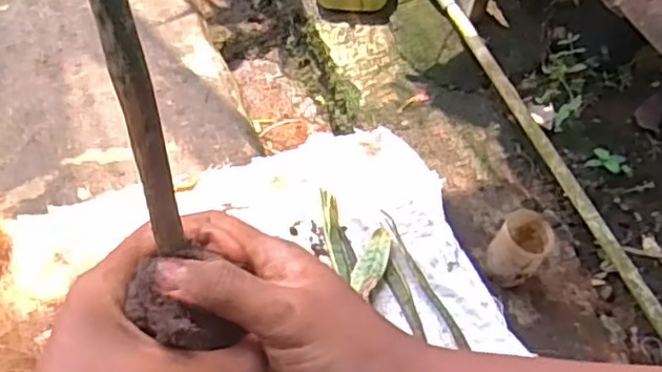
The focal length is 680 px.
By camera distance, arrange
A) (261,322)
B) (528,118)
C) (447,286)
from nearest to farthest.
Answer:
(261,322)
(447,286)
(528,118)

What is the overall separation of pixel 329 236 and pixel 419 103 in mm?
336

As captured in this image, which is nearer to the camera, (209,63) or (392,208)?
(392,208)

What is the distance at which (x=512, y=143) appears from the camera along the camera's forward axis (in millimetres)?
1146

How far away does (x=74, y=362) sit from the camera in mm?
286

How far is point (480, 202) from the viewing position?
3.492ft

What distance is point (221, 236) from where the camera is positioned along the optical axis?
340 mm

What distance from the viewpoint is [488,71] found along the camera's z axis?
117.1 centimetres

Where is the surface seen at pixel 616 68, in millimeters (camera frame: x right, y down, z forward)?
(496, -207, 1220)

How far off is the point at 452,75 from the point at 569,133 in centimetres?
21.8

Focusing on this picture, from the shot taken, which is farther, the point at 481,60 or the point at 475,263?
the point at 481,60

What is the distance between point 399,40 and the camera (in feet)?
4.163

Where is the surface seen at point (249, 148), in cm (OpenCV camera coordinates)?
(-13.1, -6.0, 107.3)

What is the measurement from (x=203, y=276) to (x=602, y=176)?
3.122 ft

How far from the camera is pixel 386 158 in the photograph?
1.045 metres

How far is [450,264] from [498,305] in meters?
0.086

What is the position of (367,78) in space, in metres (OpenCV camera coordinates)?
(0.063, -0.194, 1.220)

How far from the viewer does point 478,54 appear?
1181mm

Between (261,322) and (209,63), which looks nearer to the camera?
(261,322)

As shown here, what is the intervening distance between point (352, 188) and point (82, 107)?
0.468 meters

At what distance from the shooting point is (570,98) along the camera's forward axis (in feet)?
3.909

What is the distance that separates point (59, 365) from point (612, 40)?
115.9cm

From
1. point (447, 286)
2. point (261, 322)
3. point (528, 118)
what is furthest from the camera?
point (528, 118)
